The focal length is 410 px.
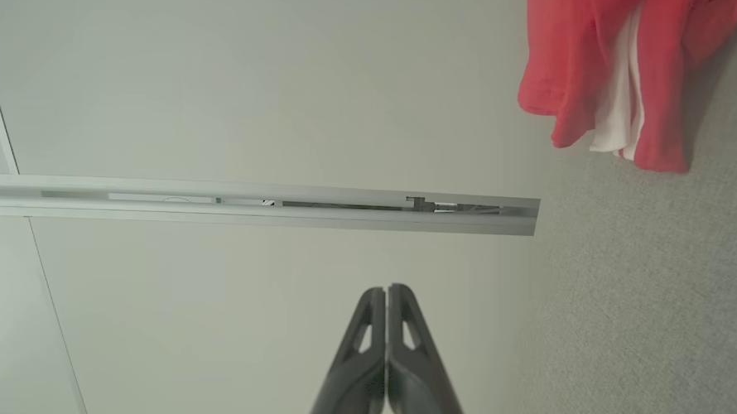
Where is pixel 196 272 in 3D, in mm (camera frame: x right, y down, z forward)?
(-336, 129, 806)

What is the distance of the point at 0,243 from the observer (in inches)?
31.17

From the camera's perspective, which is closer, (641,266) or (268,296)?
(641,266)

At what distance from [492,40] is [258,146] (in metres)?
0.43

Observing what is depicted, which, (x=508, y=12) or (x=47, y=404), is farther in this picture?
(x=47, y=404)

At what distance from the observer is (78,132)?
75.6 centimetres

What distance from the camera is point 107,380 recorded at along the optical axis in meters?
0.86

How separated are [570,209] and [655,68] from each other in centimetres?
13.1

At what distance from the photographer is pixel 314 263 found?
2.590 feet

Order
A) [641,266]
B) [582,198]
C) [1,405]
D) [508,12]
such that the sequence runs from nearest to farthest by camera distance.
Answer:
[641,266] < [582,198] < [508,12] < [1,405]

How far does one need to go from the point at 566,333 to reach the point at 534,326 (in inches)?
2.92

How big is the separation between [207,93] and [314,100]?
18.2 cm

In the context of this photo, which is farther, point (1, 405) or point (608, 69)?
point (1, 405)

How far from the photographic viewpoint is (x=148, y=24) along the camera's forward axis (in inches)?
28.05

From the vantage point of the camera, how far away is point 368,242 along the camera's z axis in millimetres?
776

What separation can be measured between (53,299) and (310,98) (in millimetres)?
657

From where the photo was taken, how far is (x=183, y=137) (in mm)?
752

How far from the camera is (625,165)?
0.812ft

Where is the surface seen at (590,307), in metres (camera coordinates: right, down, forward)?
(0.150, 0.067, 0.263)

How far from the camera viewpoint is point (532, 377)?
351mm

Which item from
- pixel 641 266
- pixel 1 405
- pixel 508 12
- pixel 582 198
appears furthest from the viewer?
pixel 1 405

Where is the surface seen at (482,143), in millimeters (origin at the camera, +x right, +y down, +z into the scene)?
(200, -110, 730)

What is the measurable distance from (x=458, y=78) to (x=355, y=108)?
7.02 inches
